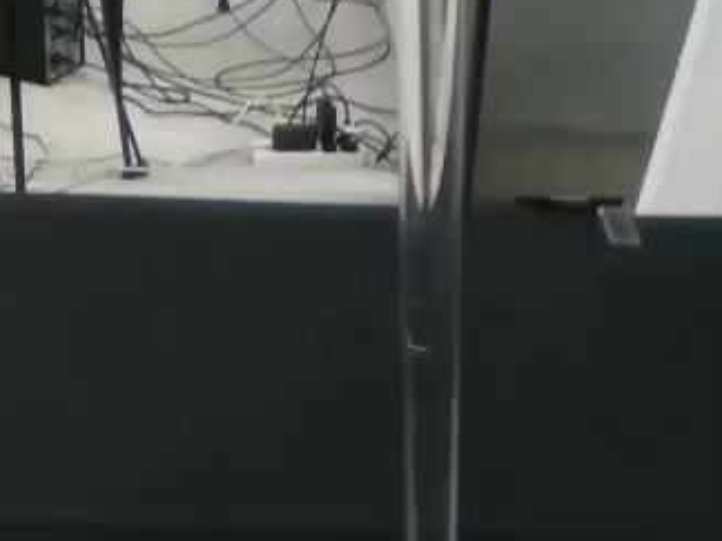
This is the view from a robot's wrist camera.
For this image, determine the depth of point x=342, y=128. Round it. 301 cm
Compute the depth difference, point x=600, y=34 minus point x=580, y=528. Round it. 167 cm
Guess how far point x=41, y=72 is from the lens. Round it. 312 cm
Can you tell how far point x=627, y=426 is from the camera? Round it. 68 cm
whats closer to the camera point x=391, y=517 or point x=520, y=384 Point x=391, y=517
